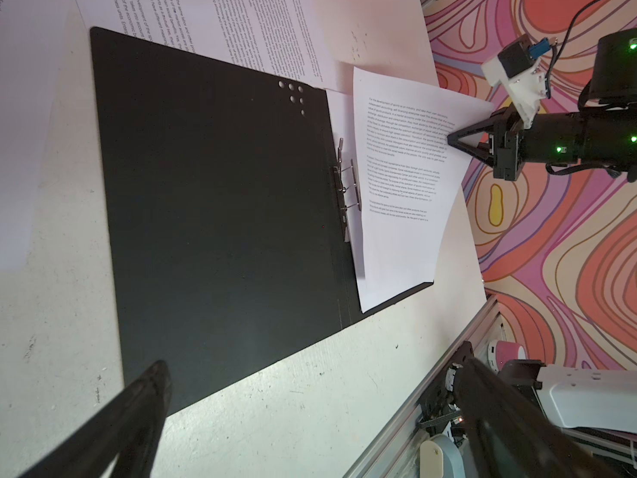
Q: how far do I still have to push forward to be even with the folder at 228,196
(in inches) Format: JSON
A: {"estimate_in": 8}
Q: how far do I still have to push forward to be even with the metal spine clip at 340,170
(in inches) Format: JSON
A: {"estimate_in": 13}
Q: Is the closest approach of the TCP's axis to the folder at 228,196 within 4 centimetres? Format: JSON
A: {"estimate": false}
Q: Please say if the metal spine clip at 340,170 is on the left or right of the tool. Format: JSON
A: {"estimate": "right"}
